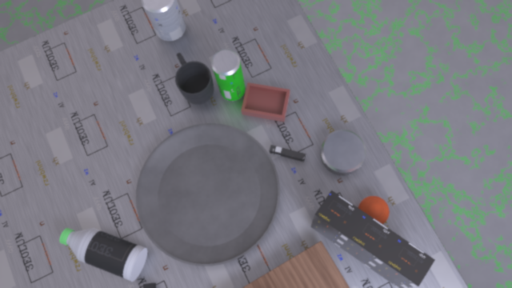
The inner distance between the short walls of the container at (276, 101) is 8 cm.
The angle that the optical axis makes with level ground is 73 deg.
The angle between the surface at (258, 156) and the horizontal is 27 deg.
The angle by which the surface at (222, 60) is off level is 0 deg.
